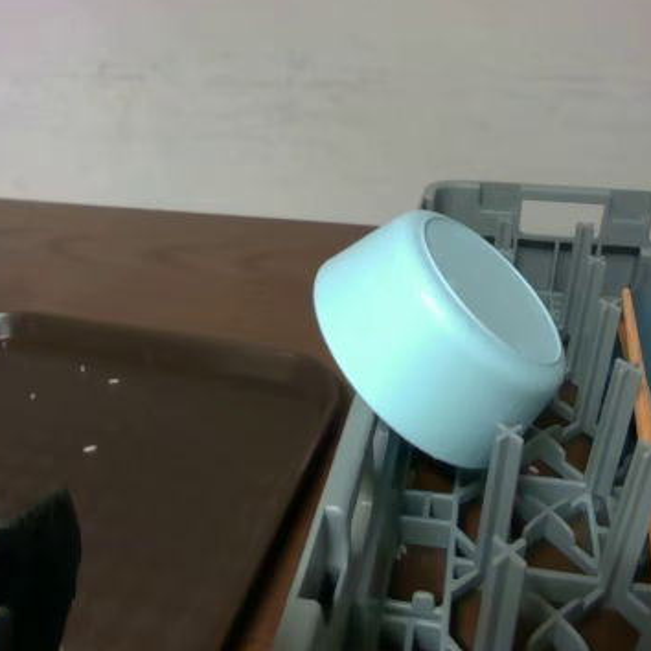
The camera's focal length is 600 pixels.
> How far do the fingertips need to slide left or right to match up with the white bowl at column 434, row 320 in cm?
1.7 centimetres right
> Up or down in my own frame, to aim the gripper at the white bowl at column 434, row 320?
down
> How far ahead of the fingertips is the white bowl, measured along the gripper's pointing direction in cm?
12.7 centimetres
